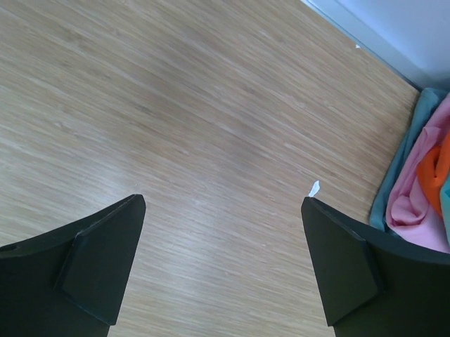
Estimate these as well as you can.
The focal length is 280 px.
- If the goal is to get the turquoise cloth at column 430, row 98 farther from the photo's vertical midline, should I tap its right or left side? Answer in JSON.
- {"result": "left"}
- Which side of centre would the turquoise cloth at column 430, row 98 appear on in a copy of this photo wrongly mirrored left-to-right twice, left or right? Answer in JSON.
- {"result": "right"}
